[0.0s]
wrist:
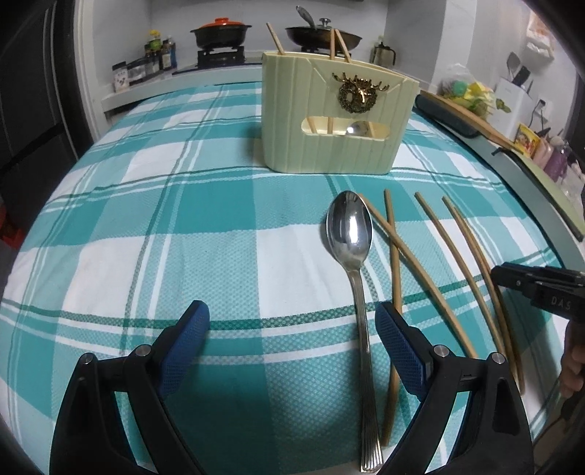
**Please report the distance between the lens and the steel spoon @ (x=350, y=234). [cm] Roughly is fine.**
Approx. 16 cm

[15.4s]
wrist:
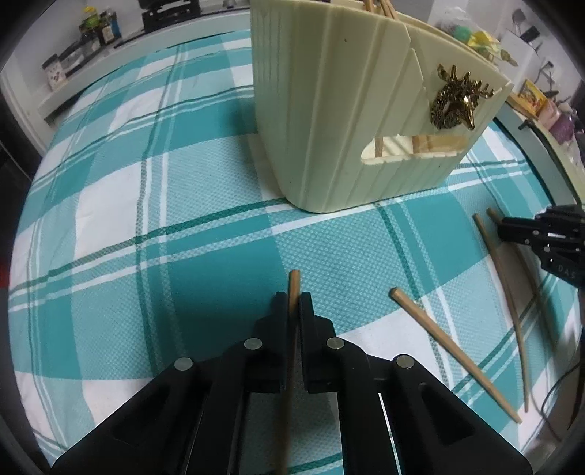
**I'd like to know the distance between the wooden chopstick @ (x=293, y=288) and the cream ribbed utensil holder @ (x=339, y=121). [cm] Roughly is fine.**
Approx. 9 cm

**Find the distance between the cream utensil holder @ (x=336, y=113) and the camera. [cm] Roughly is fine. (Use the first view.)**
Approx. 18 cm

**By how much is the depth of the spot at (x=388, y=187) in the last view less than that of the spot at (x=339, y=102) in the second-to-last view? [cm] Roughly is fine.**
3 cm

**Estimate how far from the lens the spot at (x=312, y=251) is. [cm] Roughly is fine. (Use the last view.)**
Approx. 14 cm

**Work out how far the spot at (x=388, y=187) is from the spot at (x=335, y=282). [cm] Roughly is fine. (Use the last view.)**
Approx. 7 cm

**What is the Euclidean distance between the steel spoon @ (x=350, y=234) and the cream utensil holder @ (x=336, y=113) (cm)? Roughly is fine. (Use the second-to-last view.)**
Approx. 11 cm

